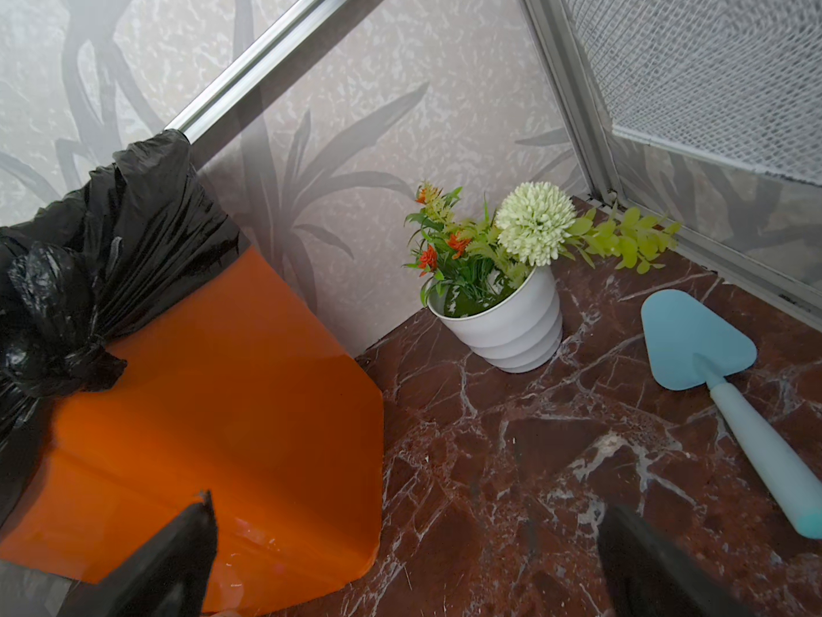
(1) How far in the gripper's pointing direction does the blue trowel near (698, 348) lie beyond the fingertips, in inches?
Solution: 8.5
(2) What is the current distance between the fingertips and the white flower pot near (514, 333), in inches?
Solution: 12.0
(3) Could you work out how far sideways the hand needs to shift to line up with the blue trowel near (698, 348), in inches?
Solution: right by 10.2
